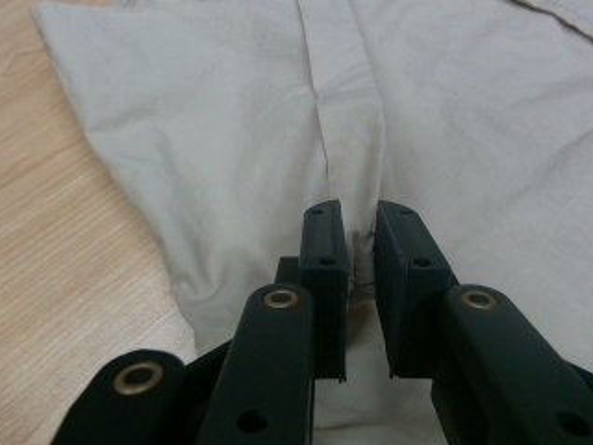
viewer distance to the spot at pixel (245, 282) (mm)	103
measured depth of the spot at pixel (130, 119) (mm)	143
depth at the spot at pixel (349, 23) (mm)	152
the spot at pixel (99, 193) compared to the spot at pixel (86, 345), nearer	spot at pixel (86, 345)
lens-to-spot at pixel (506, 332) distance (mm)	60
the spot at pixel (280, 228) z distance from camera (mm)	110
